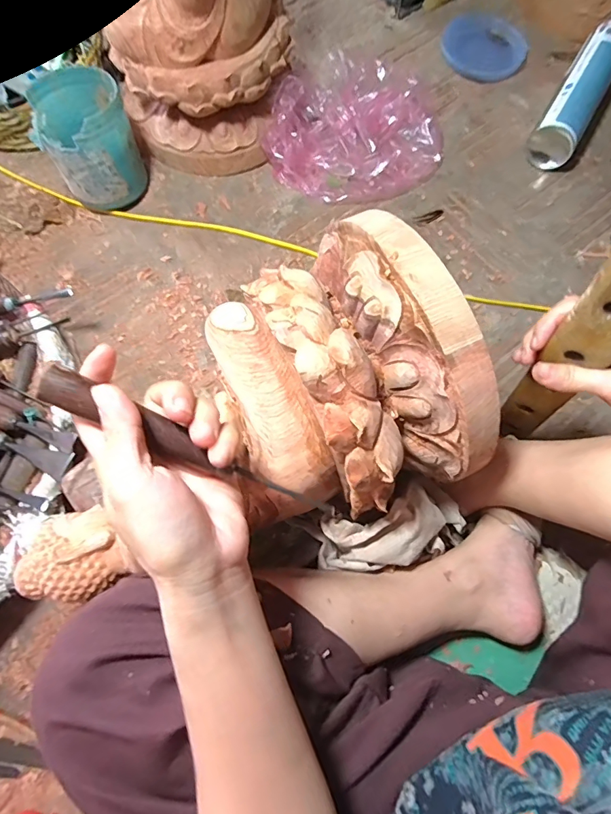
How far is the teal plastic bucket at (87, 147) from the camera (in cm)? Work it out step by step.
Edge pixels: (59, 69), (109, 211)
Actual size ~ 20.0 cm
Size in the image = sqrt((109 - 59)**2 + (211 - 69)**2) = 151 px
Focal length ~ 430 px
Distance = focal length * actual size / size in the image = 430 * 20.0 / 151 = 57.0 cm
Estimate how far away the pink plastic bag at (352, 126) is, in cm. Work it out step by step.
Edge pixels: (264, 135), (442, 136)
Actual size ~ 25.8 cm
Size in the image = sqrt((442 - 264)**2 + (136 - 135)**2) = 178 px
Distance = focal length * actual size / size in the image = 430 * 25.8 / 178 = 62.3 cm
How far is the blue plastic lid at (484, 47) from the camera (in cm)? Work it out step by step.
Edge pixels: (441, 47), (528, 47)
Actual size ~ 14.2 cm
Size in the image = 528 - 441 = 87 px
Distance = focal length * actual size / size in the image = 430 * 14.2 / 87 = 70.2 cm
